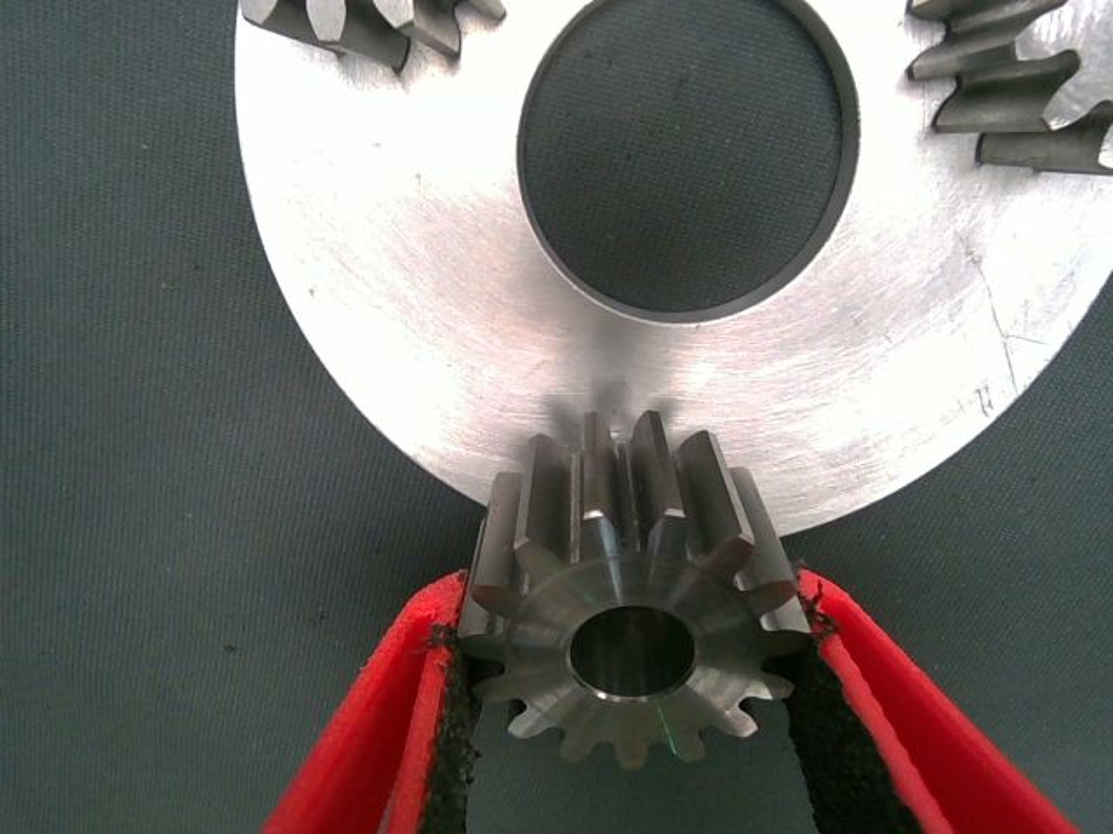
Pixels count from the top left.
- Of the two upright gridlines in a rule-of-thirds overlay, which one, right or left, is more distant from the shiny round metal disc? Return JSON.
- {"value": "left"}
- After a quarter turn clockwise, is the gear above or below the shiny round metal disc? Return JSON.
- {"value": "above"}
